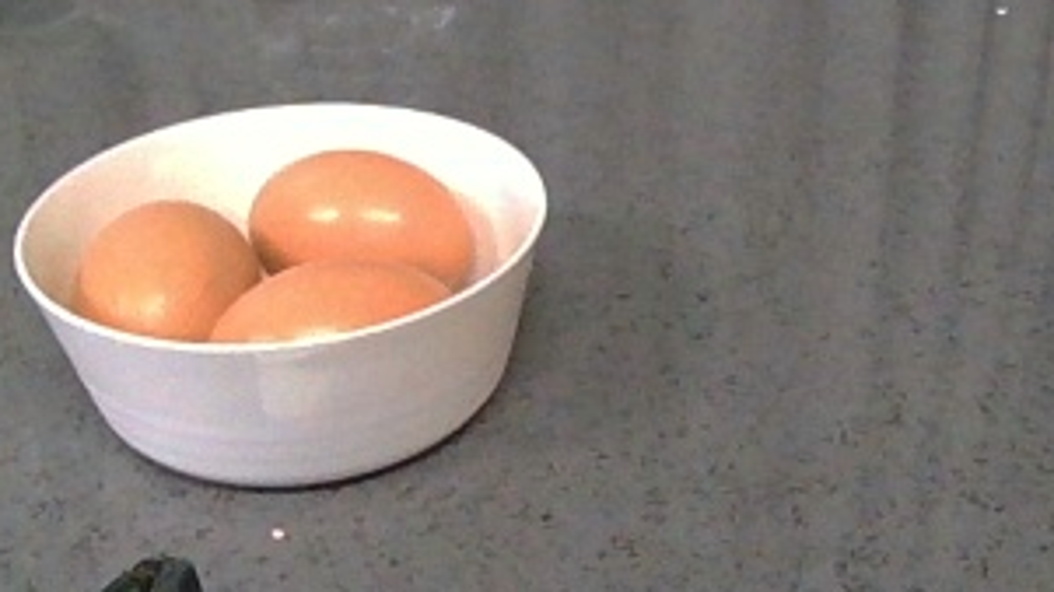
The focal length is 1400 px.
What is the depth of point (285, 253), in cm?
34.4
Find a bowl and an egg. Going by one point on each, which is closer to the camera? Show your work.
Bowl: pixel (285, 415), depth: about 28.9 cm
Egg: pixel (344, 204), depth: about 34.3 cm
Comparison: 28.9 < 34.3
Answer: bowl
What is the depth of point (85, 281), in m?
0.315
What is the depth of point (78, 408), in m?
0.339
